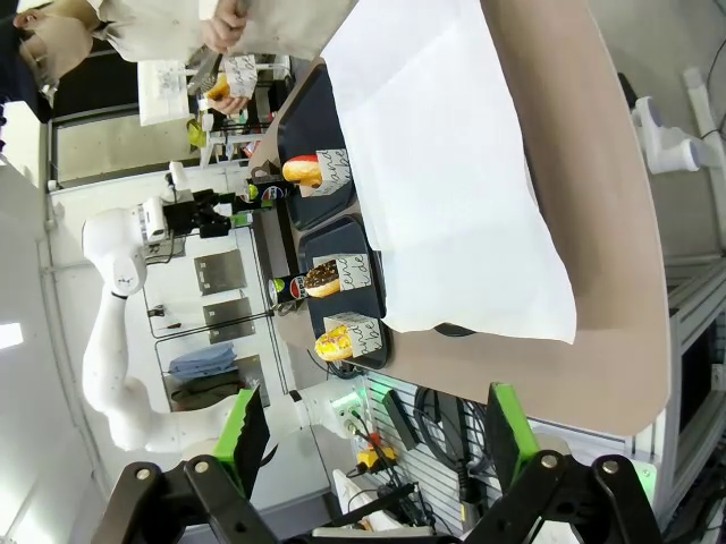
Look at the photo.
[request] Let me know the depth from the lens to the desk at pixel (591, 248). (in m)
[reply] 0.301
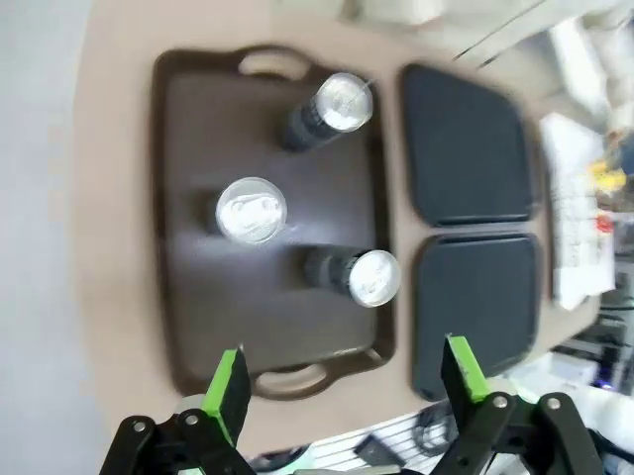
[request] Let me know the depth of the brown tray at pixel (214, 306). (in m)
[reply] 0.383
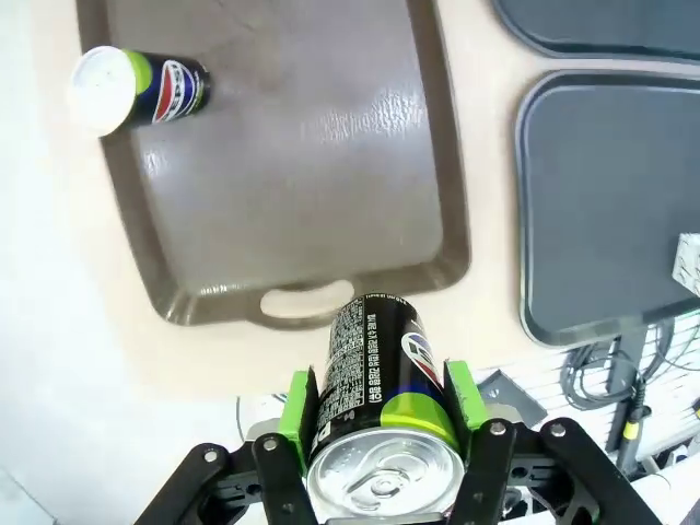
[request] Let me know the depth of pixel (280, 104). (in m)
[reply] 0.288
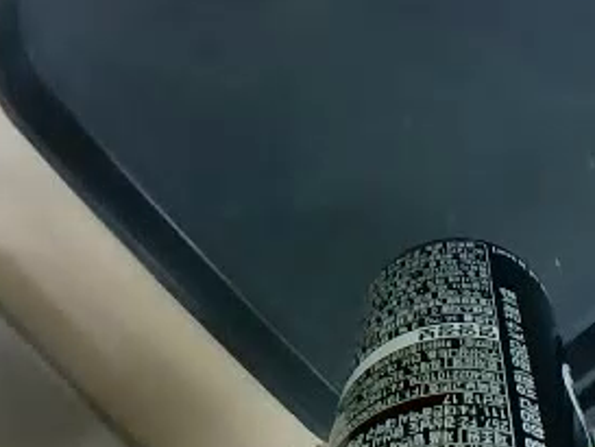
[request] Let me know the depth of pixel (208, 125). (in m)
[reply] 0.266
